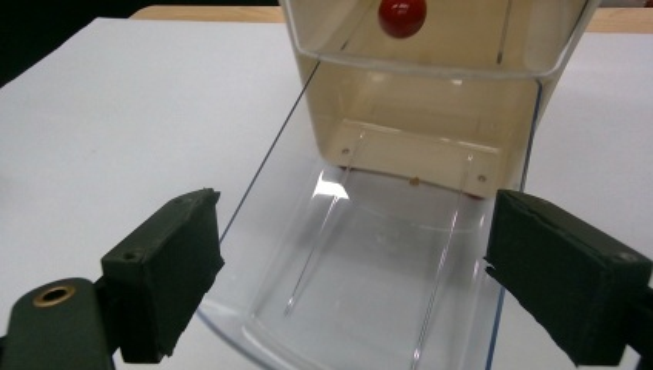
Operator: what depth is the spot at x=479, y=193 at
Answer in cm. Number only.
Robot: 22.4
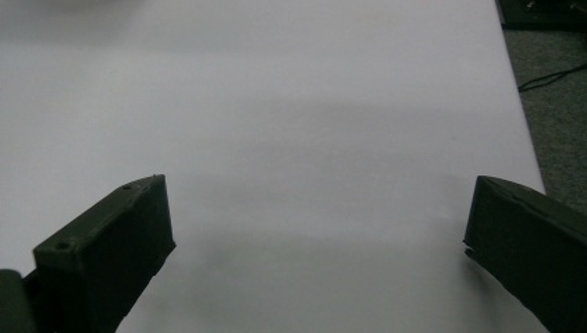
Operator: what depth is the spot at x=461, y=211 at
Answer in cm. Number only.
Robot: 11.1
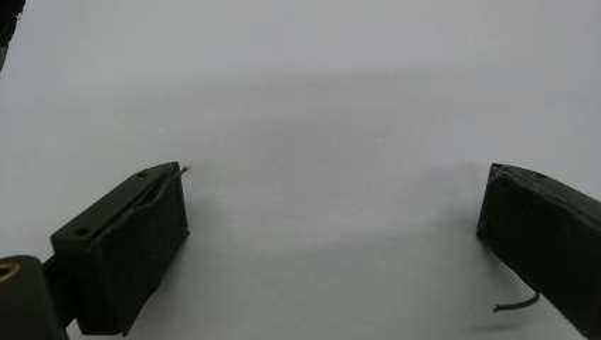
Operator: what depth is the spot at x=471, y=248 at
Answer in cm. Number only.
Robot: 11.7
